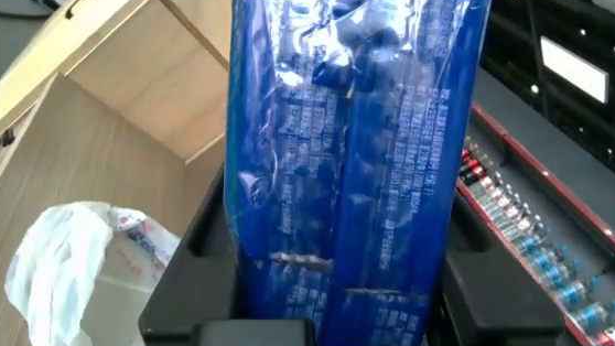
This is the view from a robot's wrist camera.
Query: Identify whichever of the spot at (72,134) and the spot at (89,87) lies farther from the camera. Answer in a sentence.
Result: Of the two, the spot at (72,134) and the spot at (89,87), the farther is the spot at (89,87).
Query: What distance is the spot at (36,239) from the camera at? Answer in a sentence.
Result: The spot at (36,239) lies at roughly 43.9 centimeters from the camera.
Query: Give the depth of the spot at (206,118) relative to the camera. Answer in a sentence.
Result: Relative to the camera, the spot at (206,118) sits at a depth of 83.3 centimeters.
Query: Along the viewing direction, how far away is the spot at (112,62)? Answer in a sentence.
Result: The camera depth at the spot at (112,62) is 70.1 centimeters.
